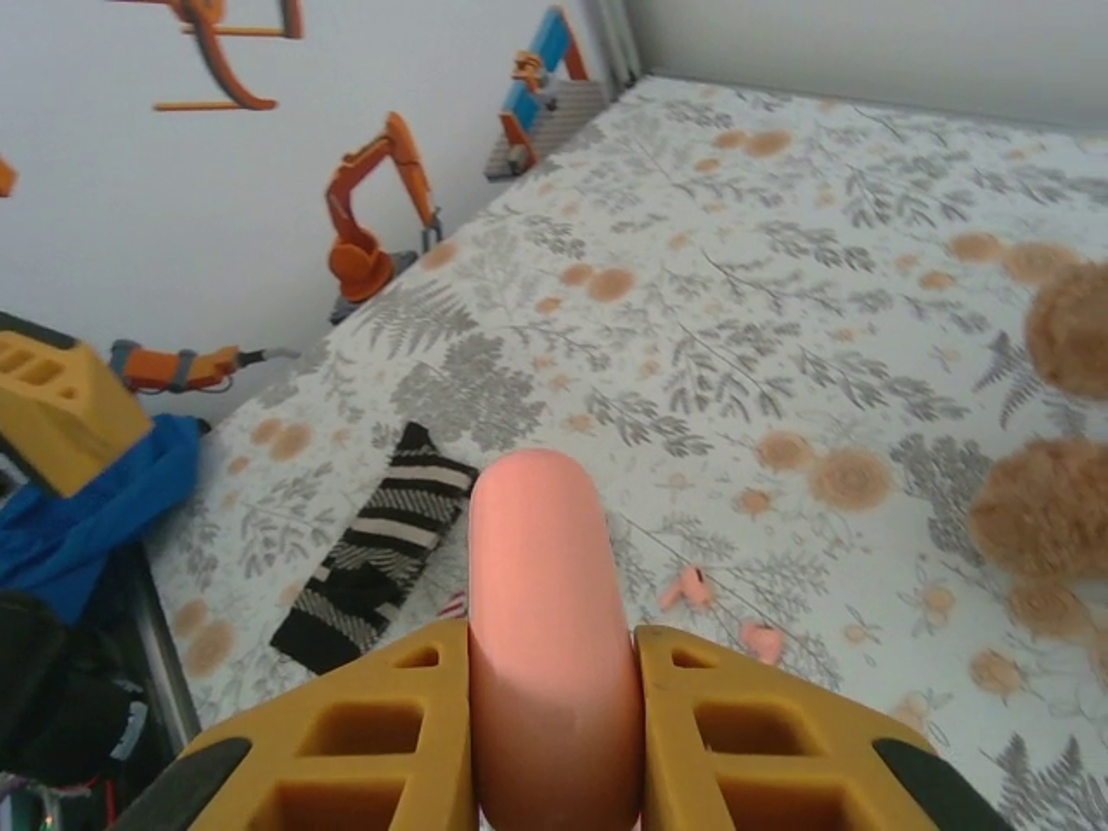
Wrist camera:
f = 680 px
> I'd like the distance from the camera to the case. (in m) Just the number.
0.081
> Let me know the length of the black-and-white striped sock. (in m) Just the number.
0.164
